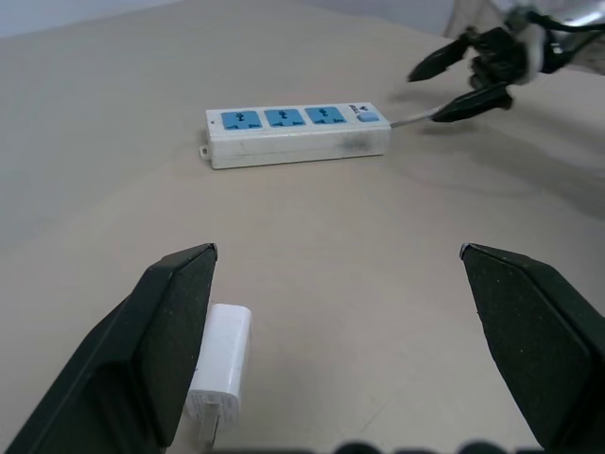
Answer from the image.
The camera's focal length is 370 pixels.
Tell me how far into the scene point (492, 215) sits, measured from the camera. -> 30.2 centimeters
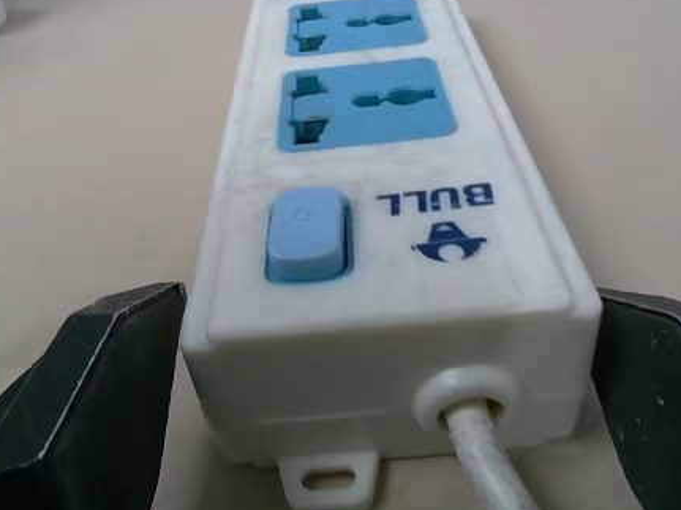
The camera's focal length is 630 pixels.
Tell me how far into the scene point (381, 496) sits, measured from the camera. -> 10.2 centimeters
